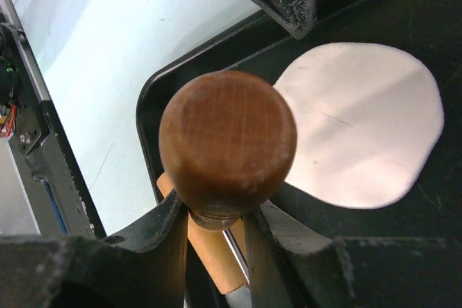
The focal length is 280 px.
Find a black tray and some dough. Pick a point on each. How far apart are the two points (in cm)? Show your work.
Black tray: at (436, 29), depth ≈ 14.3 cm
Dough: at (357, 88), depth ≈ 16.3 cm
Gap across the image ≈ 4.2 cm
Depth gap = 16.3 − 14.3 = 2.0 cm
Distance = √(gap across the image² + depth gap²) = √(4.2² + 2.0²) = 4.7 cm
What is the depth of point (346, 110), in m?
0.168
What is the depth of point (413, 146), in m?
0.151
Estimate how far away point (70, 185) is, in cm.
34.2
